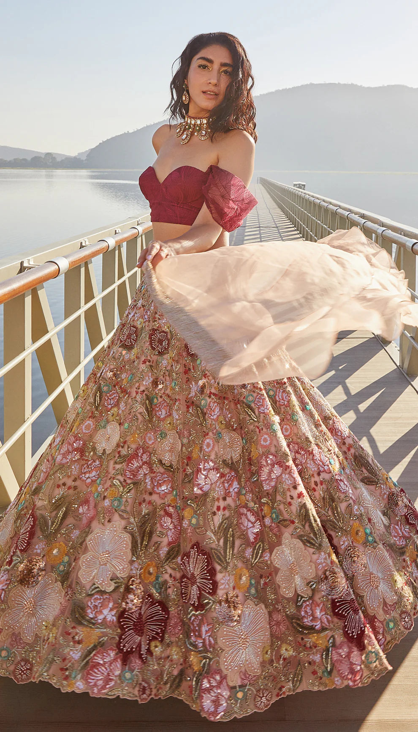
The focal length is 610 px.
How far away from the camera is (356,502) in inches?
51.7

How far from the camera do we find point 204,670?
1.09m

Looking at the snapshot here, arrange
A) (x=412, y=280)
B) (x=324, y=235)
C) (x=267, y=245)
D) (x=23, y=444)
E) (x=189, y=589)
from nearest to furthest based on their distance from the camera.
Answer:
(x=189, y=589) < (x=267, y=245) < (x=23, y=444) < (x=412, y=280) < (x=324, y=235)

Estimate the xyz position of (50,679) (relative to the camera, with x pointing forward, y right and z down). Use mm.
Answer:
(1112, -290, 571)

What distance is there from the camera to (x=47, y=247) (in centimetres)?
213

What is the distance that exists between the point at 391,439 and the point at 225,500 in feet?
4.62

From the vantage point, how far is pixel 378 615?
4.02 ft

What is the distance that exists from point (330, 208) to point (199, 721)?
4573 millimetres

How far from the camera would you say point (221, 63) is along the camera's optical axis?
1421 mm

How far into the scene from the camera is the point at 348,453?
1434 millimetres

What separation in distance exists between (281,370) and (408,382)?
2.08 meters

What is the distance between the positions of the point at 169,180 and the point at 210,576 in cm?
90

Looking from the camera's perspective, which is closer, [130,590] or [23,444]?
[130,590]

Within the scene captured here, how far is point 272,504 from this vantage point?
3.93 feet

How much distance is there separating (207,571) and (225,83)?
1093 millimetres

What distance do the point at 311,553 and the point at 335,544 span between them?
92mm

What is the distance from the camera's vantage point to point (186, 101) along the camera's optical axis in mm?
1526

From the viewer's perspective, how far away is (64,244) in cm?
227

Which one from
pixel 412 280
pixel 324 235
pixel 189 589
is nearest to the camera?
pixel 189 589

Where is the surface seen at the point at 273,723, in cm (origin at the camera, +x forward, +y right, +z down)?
(115, 12, 67)

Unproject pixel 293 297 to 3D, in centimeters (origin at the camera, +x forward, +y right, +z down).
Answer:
(124, 17, -14)

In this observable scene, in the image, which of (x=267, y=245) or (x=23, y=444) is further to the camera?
(x=23, y=444)

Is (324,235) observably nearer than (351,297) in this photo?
No
